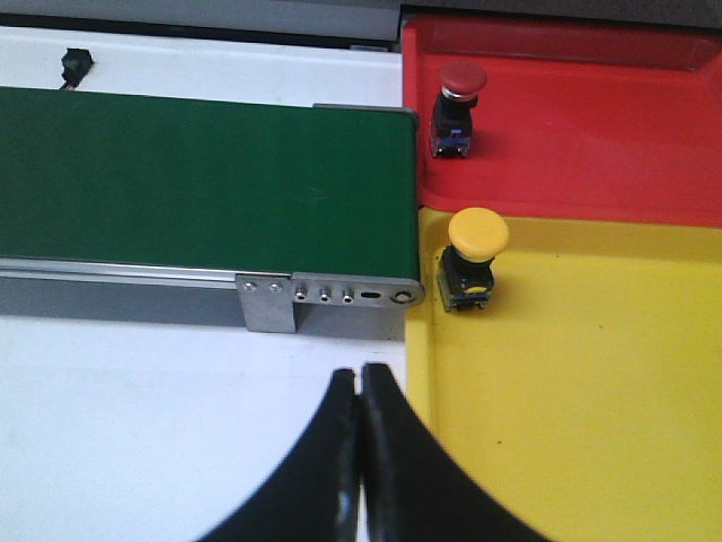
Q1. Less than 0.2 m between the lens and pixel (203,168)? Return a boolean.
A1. False

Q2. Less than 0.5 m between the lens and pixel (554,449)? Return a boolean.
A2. True

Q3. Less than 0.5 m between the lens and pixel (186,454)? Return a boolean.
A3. True

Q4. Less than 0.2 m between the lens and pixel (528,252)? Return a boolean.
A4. False

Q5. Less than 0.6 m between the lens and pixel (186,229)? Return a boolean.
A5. True

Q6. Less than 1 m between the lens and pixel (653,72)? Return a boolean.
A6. True

